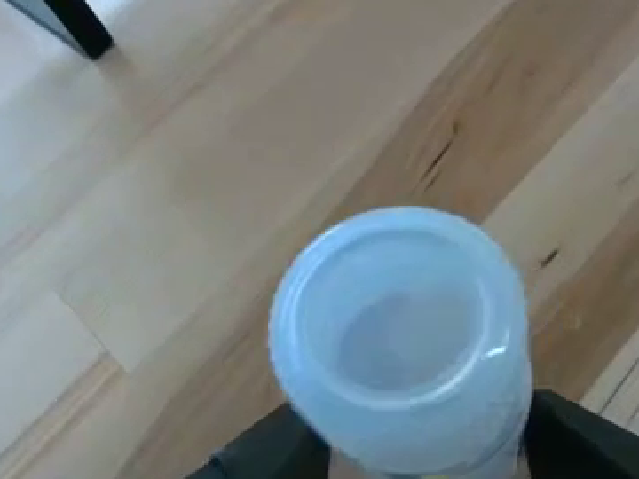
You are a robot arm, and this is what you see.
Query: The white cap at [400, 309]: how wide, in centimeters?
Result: 3.6cm
